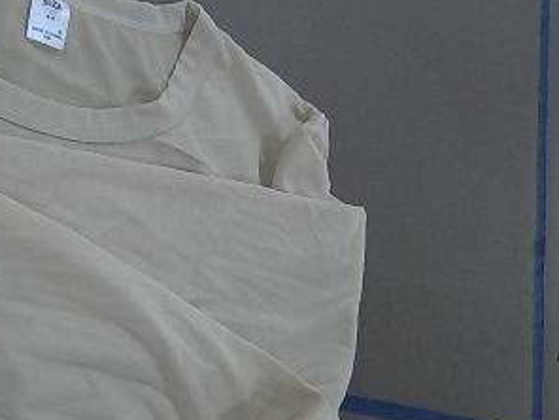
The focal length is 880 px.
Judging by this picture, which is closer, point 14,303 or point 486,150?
point 14,303

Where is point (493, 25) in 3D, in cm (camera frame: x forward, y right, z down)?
(66.2, 15.3, -13.3)

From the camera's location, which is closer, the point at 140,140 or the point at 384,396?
the point at 140,140

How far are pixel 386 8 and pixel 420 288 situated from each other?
184mm

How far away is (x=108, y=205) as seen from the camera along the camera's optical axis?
0.43 m

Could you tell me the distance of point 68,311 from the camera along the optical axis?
0.40 m

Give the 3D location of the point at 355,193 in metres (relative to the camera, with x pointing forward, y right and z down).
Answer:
(0.546, 0.046, -0.010)

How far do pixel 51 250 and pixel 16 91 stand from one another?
0.08 m

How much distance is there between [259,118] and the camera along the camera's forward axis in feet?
1.64

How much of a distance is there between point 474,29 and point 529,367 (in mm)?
237

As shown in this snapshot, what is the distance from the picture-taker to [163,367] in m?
0.42

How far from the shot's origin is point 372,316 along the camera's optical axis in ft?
1.76

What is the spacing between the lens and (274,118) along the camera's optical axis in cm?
50.5

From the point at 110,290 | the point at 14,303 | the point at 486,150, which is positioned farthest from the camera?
the point at 486,150

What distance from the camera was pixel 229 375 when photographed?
17.58 inches

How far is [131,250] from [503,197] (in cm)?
30.2

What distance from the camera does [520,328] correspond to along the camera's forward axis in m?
0.62

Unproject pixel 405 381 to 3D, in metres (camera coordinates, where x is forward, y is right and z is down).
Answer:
(0.545, 0.074, 0.103)

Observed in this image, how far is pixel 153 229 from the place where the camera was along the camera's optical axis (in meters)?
0.45

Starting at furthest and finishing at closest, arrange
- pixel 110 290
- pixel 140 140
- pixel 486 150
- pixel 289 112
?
1. pixel 486 150
2. pixel 289 112
3. pixel 140 140
4. pixel 110 290

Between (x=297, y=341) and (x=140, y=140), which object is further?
(x=297, y=341)

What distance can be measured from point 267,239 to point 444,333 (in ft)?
0.51

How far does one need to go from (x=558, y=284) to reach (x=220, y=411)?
1.026 ft
